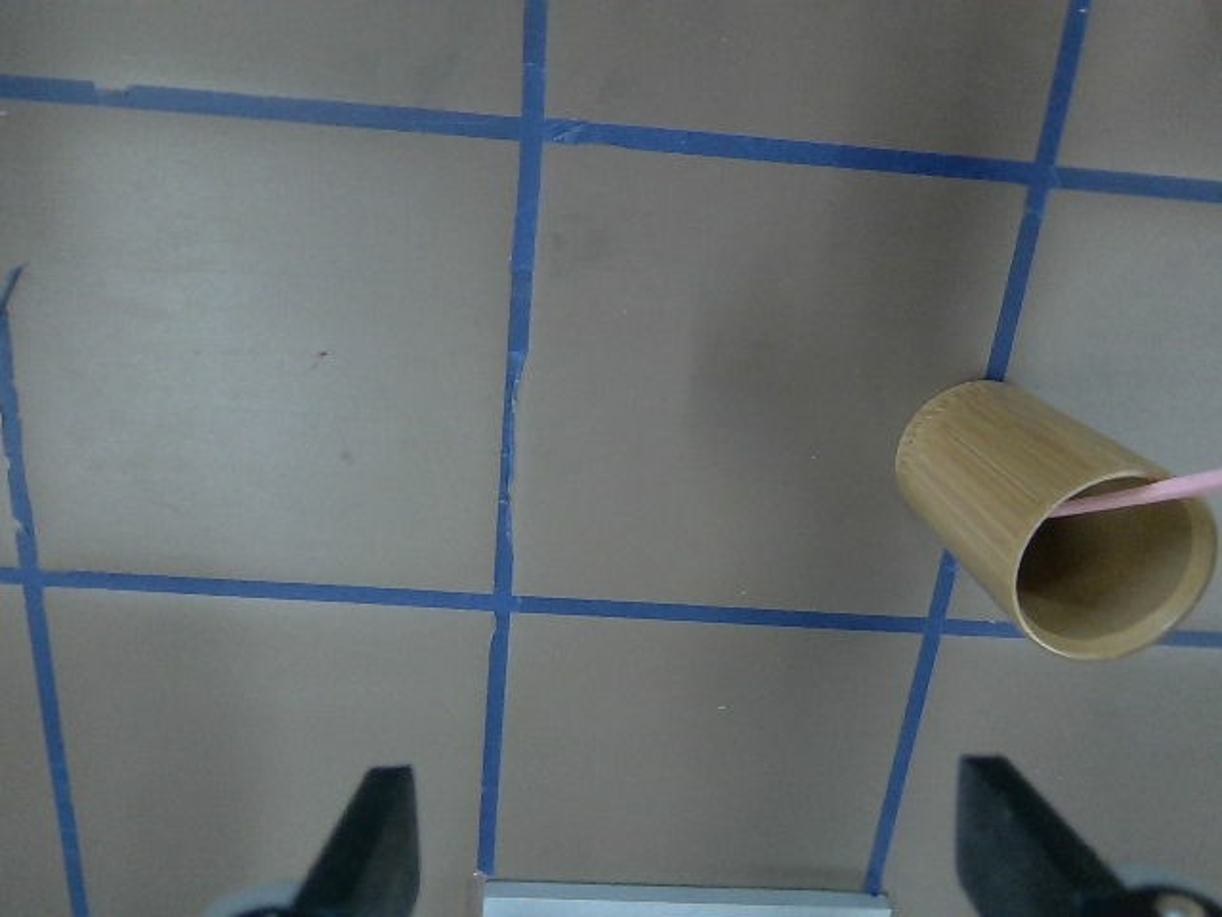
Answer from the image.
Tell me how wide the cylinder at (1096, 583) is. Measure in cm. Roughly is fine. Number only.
8
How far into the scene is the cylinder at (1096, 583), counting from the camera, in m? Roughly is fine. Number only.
0.38
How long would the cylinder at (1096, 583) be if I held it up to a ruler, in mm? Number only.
148
